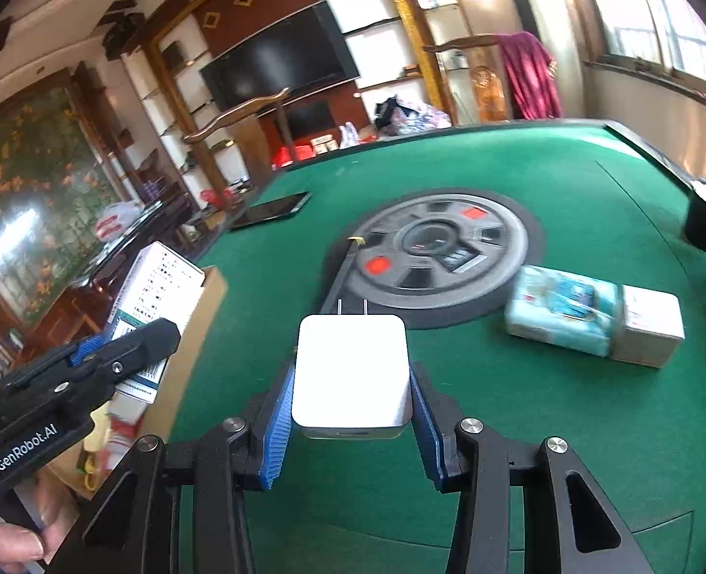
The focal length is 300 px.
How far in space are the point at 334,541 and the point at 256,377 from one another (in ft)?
0.479

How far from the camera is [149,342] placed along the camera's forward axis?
123 millimetres

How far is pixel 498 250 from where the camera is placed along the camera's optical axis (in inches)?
9.48

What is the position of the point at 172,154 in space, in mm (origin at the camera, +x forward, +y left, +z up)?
(2396, 1806, 1350)

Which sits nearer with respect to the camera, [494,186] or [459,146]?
[494,186]

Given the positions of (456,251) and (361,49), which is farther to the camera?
(361,49)

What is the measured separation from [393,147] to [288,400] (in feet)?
1.945

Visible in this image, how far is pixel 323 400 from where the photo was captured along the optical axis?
0.322 ft

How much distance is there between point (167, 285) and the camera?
0.481 ft

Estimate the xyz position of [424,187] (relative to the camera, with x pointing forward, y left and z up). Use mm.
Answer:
(380, -97, 134)

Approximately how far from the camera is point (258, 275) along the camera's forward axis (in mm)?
352

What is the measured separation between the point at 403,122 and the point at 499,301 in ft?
5.619

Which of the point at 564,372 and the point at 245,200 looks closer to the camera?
the point at 564,372

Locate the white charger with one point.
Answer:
(352,369)

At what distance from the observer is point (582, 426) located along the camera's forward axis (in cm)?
11.4

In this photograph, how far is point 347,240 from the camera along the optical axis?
0.340 meters

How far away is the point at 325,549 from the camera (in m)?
0.114

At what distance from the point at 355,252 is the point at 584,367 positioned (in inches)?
9.40
